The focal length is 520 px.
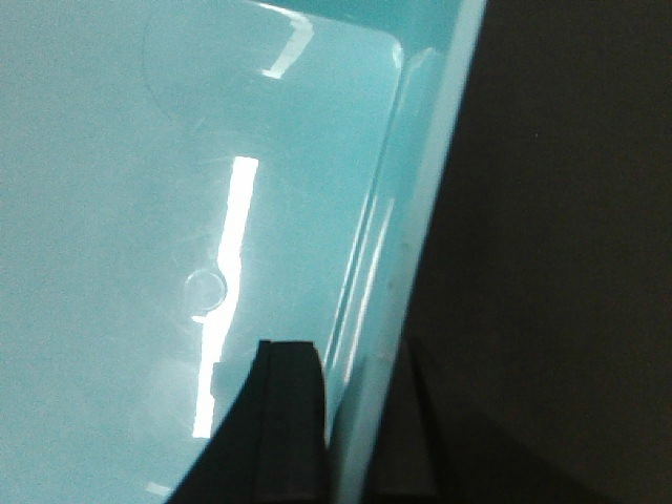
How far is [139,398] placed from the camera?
0.594 feet

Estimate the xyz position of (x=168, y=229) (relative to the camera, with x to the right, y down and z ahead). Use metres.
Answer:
(-0.059, -0.003, 0.187)

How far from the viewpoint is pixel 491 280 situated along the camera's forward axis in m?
0.299

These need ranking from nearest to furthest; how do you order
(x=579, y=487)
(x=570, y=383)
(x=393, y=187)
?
(x=579, y=487)
(x=393, y=187)
(x=570, y=383)

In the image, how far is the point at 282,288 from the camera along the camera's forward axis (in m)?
0.184

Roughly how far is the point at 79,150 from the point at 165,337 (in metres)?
0.076

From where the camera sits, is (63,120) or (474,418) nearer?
(474,418)

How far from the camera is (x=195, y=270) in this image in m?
0.183

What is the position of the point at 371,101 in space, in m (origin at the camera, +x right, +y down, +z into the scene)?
(0.014, -0.051, 0.195)

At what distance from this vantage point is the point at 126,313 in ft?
0.606

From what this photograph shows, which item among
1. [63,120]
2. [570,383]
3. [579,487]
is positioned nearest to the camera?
[579,487]

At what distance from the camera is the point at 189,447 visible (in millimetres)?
180

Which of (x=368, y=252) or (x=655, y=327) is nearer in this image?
(x=368, y=252)

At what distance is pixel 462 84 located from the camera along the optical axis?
0.169m

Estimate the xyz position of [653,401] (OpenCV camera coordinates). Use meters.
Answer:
(0.196, 0.101, 0.320)

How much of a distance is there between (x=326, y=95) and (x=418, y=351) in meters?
0.119

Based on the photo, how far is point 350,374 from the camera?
12.2 centimetres

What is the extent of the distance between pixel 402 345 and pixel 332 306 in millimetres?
82

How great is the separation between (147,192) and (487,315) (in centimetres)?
20.3

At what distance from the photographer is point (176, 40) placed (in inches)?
7.62

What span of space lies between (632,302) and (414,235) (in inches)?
10.18

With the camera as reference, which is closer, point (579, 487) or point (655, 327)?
point (579, 487)

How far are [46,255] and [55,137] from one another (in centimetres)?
4.4
